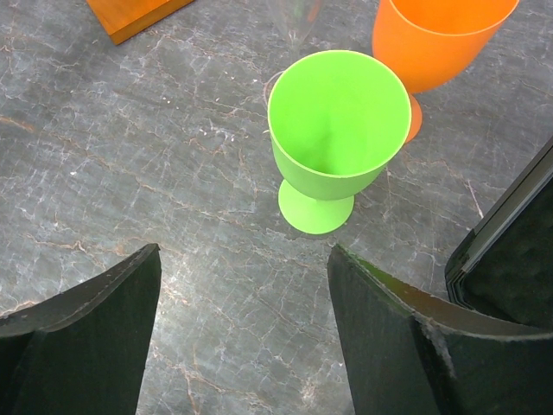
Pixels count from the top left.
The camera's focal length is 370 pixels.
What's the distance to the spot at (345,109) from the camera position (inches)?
10.9 in
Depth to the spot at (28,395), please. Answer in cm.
5.8 cm
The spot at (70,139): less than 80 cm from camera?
yes
